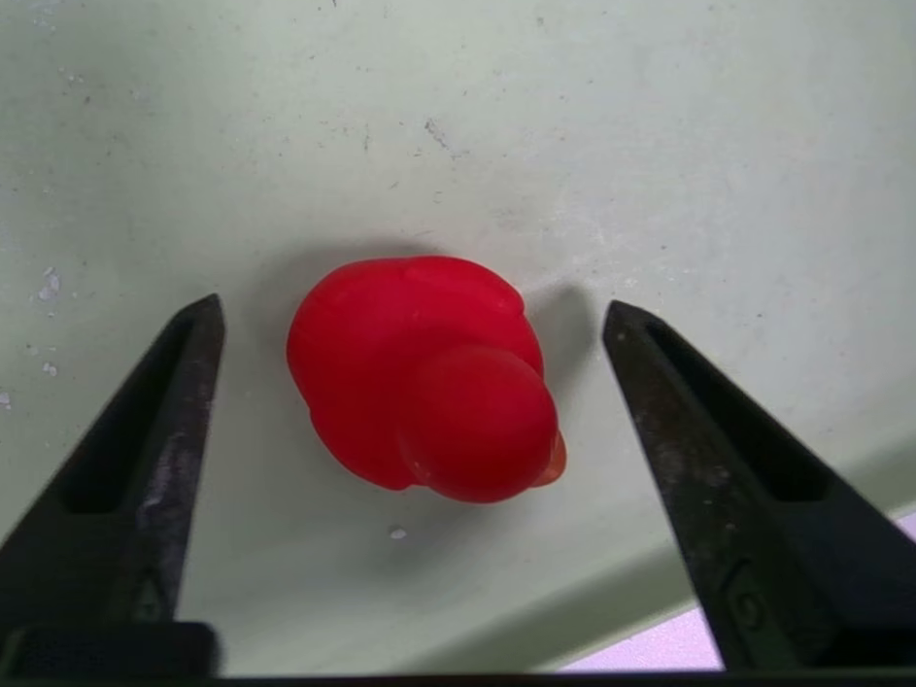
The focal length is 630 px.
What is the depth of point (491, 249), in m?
0.131
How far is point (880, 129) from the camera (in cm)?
12.8
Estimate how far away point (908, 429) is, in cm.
13.9
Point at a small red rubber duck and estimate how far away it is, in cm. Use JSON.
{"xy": [413, 350], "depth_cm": 11.0}
